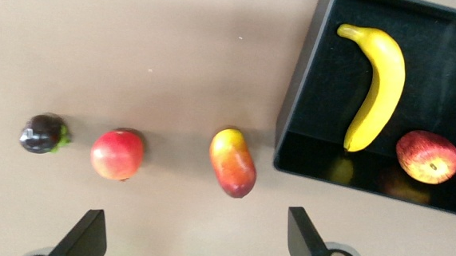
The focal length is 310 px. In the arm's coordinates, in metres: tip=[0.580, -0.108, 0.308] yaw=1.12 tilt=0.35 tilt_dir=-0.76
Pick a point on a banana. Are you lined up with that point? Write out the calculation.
Banana: at (379, 47)
Spot straight below the gripper: (233, 52)
Error right in the image ≈ 0.188 m
Error up in the image ≈ 0.020 m
Image right, in the arm's axes = (cos(yaw), sin(yaw)) = (cos(1.12), sin(1.12)) = (0.436, 0.900)
Image up, in the arm's axes = (-sin(yaw), cos(yaw)) = (-0.900, 0.436)
Move = error right × image right + error up × image up = 0.188 × (0.436, 0.900) + 0.020 × (-0.900, 0.436) = (0.064, 0.178) m
New position = tip + move = (0.580, -0.108) + (0.064, 0.178) = (0.644, 0.070) m
Distance to move = √(0.064² + 0.178²) = 0.189 m
Lined up (within 0.02 m)? 0.189 ≥ 0.02, so no
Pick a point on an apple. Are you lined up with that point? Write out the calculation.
Apple: at (427, 156)
Spot straight below the gripper: (233, 52)
Error right in the image ≈ 0.268 m
Error up in the image ≈ -0.125 m
Image right, in the arm's axes = (cos(yaw), sin(yaw)) = (cos(1.12), sin(1.12)) = (0.436, 0.900)
Image up, in the arm's axes = (-sin(yaw), cos(yaw)) = (-0.900, 0.436)
Move = error right × image right + error up × image up = 0.268 × (0.436, 0.900) + (-0.125) × (-0.900, 0.436) = (0.229, 0.187) m
New position = tip + move = (0.580, -0.108) + (0.229, 0.187) = (0.809, 0.079) m
Distance to move = √(0.229² + 0.187²) = 0.296 m
Lined up (within 0.02 m)? 0.296 ≥ 0.02, so no
